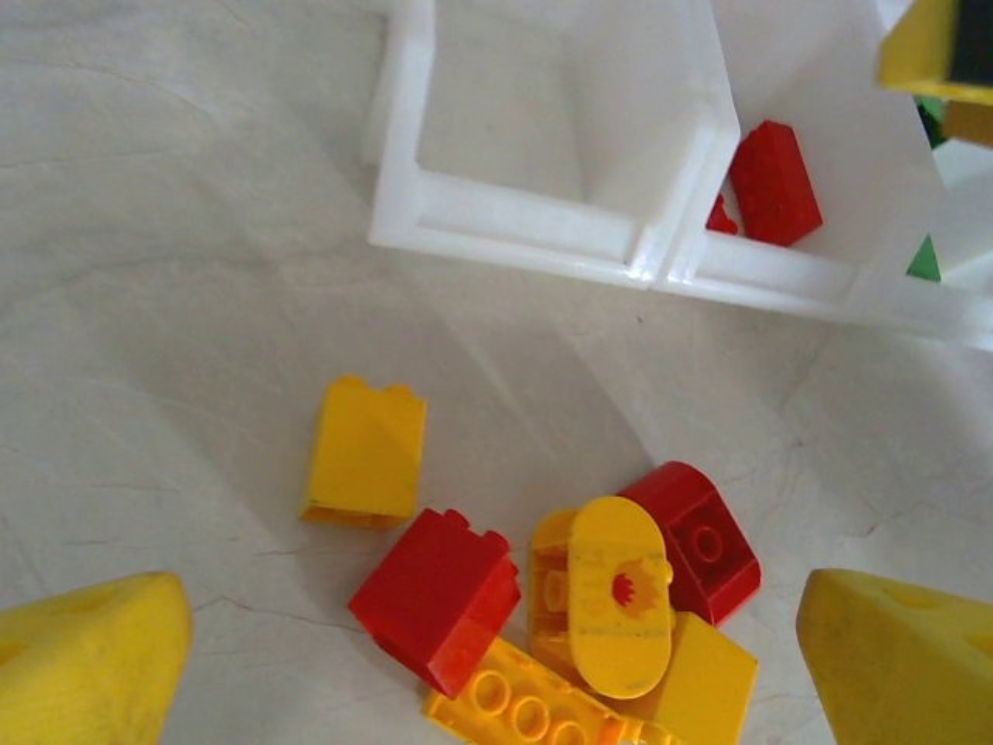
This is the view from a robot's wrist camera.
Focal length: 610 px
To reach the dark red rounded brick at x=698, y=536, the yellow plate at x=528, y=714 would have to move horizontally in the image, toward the right.
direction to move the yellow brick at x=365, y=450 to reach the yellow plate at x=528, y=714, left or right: right
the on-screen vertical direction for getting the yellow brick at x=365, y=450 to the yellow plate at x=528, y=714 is down
